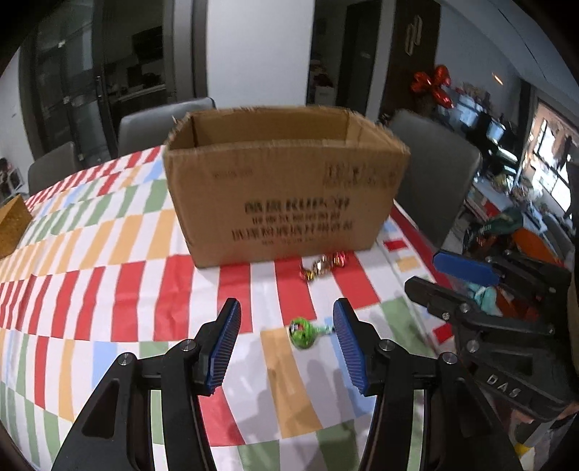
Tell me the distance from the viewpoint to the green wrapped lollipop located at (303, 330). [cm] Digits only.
18.9
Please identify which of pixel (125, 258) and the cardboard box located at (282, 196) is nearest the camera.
cardboard box located at (282, 196)
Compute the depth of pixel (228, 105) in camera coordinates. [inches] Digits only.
43.7
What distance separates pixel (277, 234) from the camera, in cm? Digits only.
23.5
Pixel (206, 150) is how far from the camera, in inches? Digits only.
5.9
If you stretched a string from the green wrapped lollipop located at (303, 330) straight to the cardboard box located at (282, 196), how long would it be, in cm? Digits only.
12.2
